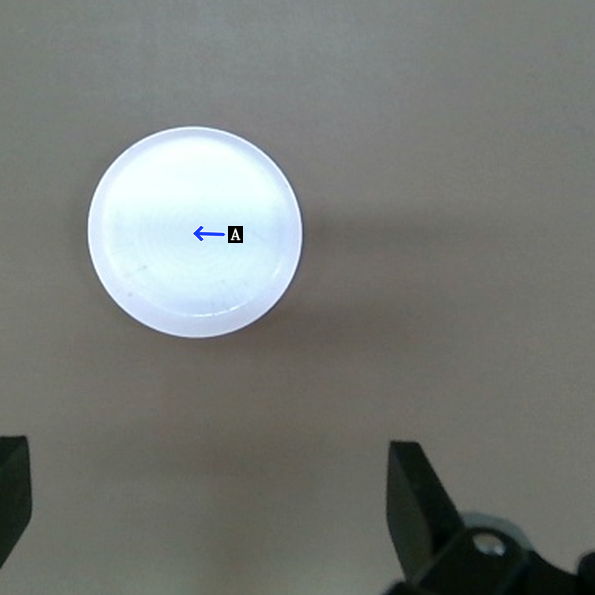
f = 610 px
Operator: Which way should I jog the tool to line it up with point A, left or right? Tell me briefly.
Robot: Going by the photo, left.
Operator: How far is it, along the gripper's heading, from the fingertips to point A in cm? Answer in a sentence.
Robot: Point A is 38.0 cm ahead.
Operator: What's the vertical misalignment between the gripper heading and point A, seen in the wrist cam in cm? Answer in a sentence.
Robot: Go 1.6 cm up.
